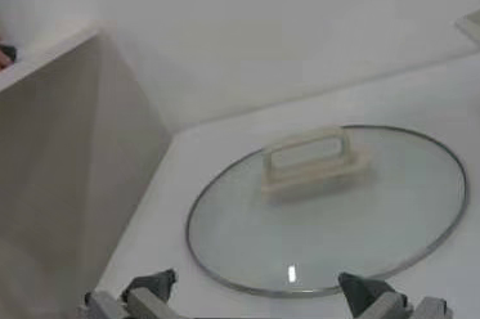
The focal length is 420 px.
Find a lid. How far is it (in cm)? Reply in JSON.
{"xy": [339, 202], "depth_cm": 40.7}
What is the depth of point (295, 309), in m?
0.316
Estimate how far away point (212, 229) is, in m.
0.425
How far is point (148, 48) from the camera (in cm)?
66.5
